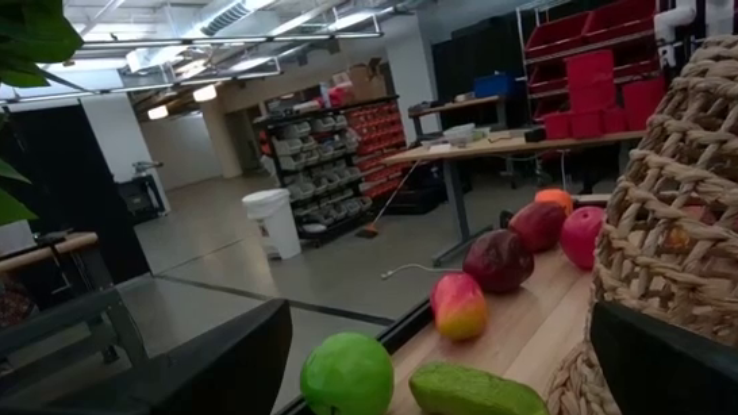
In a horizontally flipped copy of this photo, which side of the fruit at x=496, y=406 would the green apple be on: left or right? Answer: right
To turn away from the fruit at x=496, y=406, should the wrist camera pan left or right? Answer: left
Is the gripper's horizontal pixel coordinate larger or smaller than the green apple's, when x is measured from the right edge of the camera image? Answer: smaller
